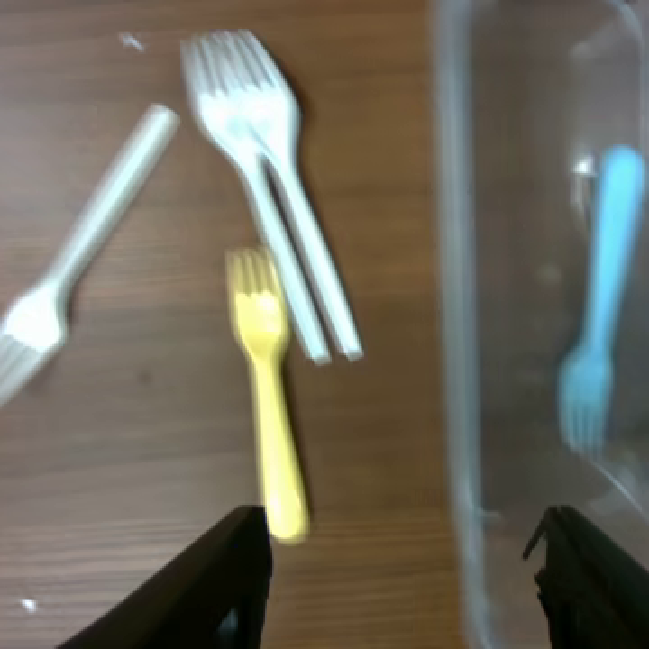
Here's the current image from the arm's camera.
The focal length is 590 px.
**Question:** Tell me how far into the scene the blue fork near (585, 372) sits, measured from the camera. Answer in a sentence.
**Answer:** The blue fork near (585, 372) sits about 12.9 in away.

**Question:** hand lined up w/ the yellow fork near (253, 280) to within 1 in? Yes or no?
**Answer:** no

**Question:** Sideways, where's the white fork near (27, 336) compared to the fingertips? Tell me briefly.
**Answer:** Maybe 7.6 in to the left.

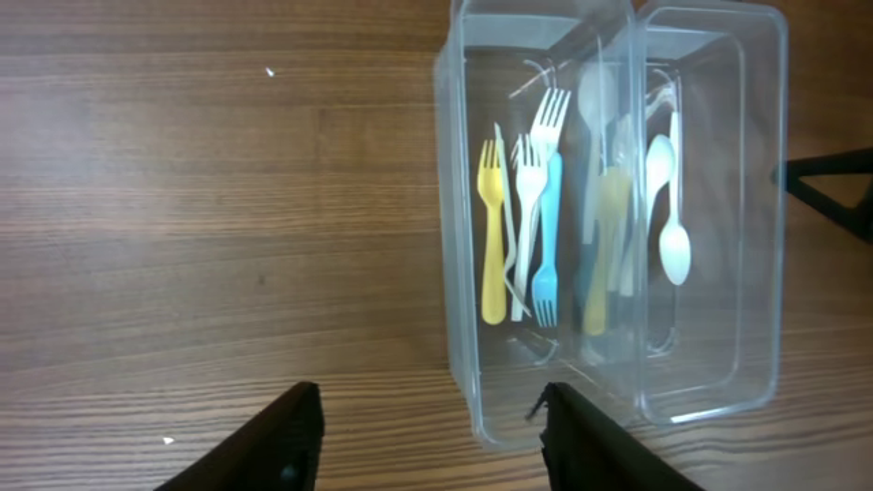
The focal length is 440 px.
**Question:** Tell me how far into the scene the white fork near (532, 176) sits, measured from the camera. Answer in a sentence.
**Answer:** The white fork near (532, 176) sits about 15.8 in away.

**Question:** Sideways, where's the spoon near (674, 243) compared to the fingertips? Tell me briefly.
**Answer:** Maybe 9.2 in to the right.

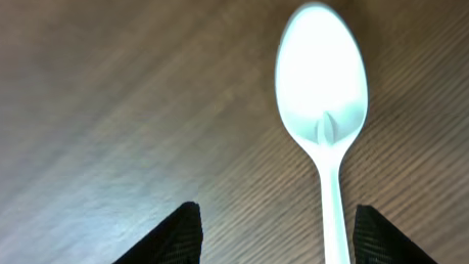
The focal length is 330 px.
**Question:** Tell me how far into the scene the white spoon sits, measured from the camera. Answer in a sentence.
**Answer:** The white spoon sits about 5.6 in away.

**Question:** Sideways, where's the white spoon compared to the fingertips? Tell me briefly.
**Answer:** Maybe 0.7 in to the right.

